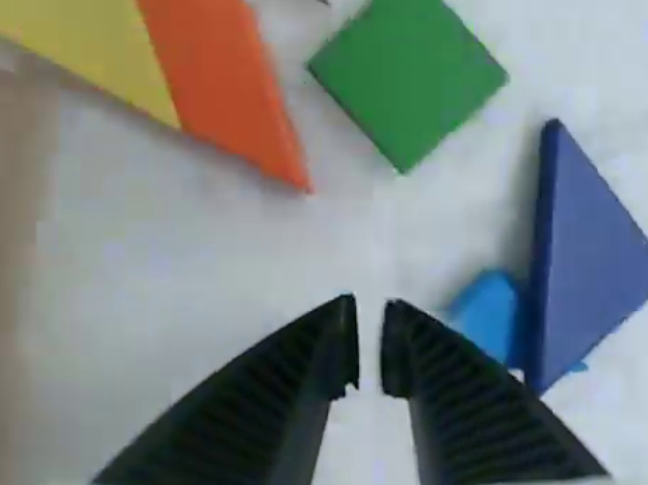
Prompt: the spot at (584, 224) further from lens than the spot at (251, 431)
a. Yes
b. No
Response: a.

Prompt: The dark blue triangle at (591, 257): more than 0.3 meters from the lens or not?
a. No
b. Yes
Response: a.

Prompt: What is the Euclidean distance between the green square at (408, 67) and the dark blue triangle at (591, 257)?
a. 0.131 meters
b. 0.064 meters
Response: b.

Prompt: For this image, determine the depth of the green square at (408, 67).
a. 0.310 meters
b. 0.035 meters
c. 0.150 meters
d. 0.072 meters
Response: c.

